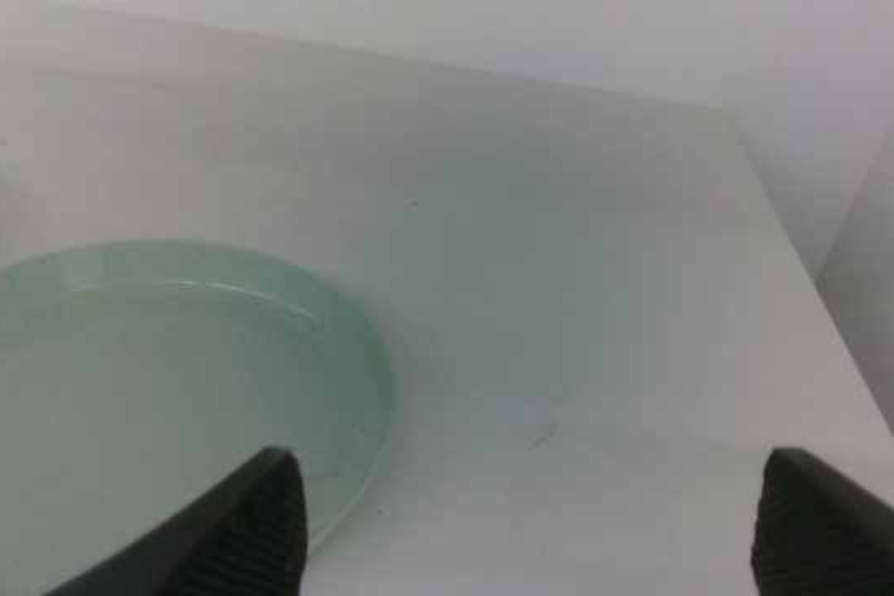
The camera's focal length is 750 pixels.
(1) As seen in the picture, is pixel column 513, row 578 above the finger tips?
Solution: no
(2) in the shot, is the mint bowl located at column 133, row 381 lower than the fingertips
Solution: no
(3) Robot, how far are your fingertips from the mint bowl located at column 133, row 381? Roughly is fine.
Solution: about 23 centimetres
